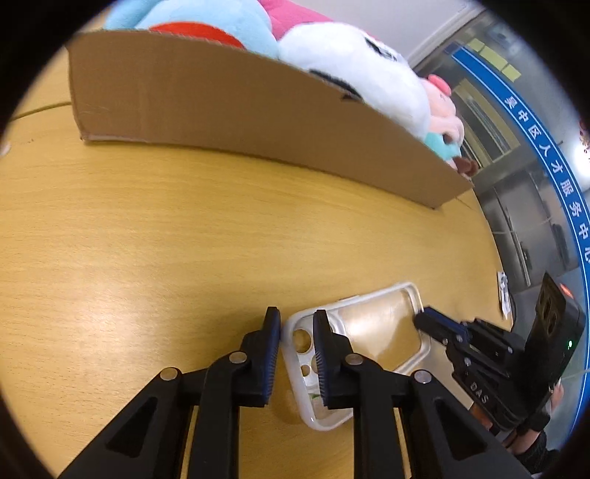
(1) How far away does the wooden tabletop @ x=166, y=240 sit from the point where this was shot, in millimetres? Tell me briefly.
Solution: The depth of the wooden tabletop @ x=166, y=240 is 112 millimetres.
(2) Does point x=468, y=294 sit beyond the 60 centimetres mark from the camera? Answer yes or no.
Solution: No
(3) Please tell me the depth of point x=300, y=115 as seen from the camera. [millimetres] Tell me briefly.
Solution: Seen from the camera, point x=300, y=115 lies at a depth of 124 millimetres.
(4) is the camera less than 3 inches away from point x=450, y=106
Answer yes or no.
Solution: No
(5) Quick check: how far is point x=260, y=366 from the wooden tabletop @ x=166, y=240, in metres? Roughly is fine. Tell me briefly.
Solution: The vector from point x=260, y=366 to the wooden tabletop @ x=166, y=240 has a length of 0.09 metres.
